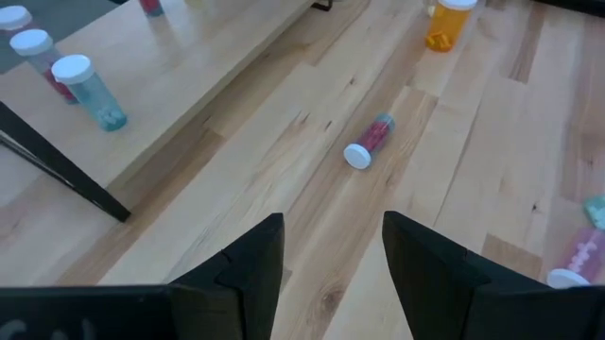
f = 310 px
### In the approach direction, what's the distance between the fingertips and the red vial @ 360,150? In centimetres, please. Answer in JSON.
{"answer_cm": 18.3}

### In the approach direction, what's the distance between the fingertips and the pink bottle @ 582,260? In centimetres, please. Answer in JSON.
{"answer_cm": 11.6}

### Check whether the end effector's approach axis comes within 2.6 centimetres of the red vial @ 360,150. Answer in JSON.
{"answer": false}

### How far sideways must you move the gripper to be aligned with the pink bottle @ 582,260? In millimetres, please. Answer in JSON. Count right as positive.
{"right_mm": 219}

